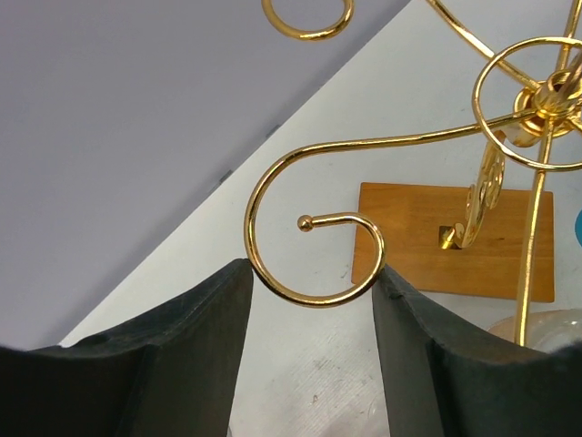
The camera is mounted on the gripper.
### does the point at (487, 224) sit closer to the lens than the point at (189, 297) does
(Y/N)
N

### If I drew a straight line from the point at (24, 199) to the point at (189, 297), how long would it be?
Close to 33.8 cm.

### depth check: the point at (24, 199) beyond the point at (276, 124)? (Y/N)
N

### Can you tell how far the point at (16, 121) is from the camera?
The camera is 31.5 cm from the point at (16, 121).

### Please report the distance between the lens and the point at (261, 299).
Its depth is about 48.3 cm.

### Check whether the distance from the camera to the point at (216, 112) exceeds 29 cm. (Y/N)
Y

